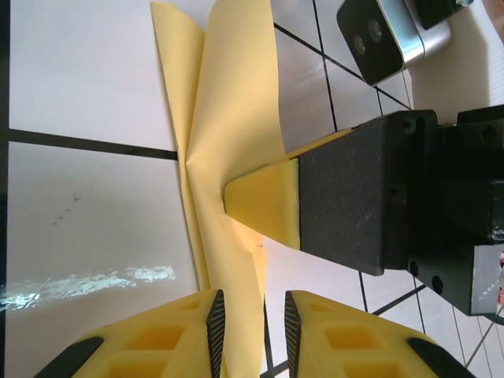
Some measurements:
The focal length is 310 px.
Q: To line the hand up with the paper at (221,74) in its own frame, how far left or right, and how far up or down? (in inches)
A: 0.6 inches to the left, 2.3 inches up
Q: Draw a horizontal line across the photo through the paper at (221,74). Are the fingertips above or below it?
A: Below
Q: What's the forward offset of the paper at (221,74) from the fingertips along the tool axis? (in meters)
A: About 0.071 meters
